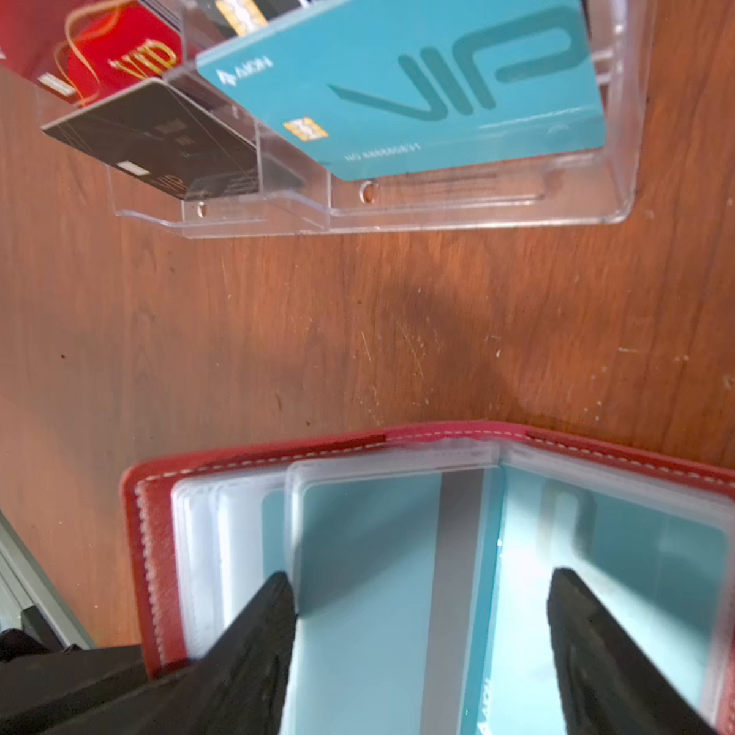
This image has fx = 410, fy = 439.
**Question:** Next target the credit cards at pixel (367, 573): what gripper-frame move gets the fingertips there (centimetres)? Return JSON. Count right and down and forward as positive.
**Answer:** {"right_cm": -1.2, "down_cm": -0.2, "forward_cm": 0.3}

